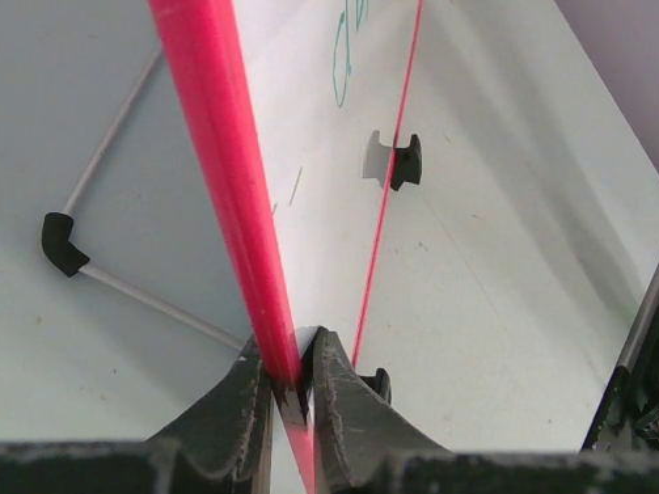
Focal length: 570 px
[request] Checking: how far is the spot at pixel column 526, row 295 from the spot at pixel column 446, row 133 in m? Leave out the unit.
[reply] 0.133
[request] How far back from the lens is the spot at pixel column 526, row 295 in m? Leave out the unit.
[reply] 0.418
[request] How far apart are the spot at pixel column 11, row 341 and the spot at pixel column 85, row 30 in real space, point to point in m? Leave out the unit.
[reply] 0.152
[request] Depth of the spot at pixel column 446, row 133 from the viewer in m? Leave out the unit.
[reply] 0.427
